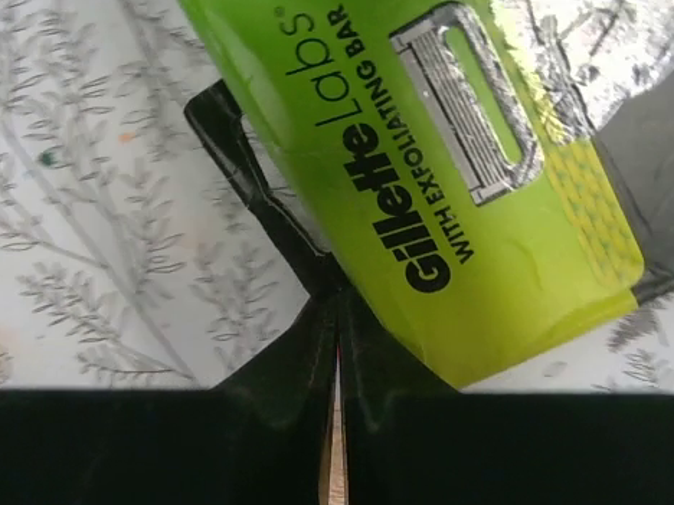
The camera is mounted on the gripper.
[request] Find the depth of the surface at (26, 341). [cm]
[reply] I'd say 16 cm.
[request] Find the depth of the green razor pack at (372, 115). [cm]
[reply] I'd say 10 cm.
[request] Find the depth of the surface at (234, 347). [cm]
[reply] I'd say 17 cm.
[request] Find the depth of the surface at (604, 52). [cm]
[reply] I'd say 12 cm.
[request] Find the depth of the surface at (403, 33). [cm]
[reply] I'd say 10 cm.
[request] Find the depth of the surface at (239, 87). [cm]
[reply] I'd say 10 cm.
